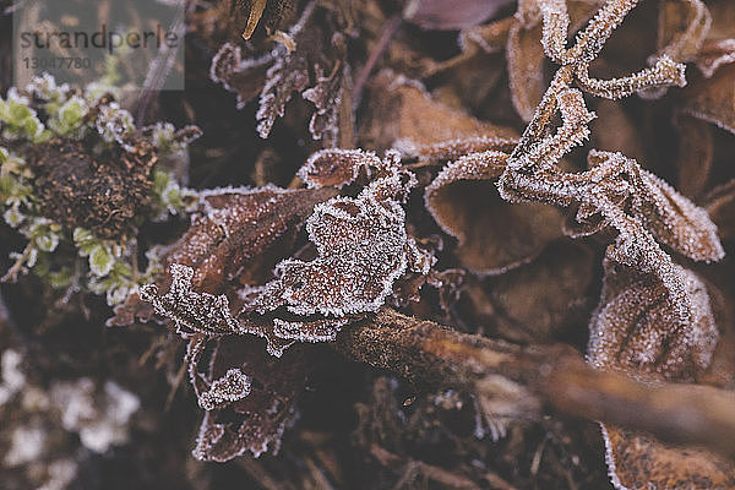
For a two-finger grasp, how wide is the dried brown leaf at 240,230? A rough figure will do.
22 mm
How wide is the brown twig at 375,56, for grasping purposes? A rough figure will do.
3 mm
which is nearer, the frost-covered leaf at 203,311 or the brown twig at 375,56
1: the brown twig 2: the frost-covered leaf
2
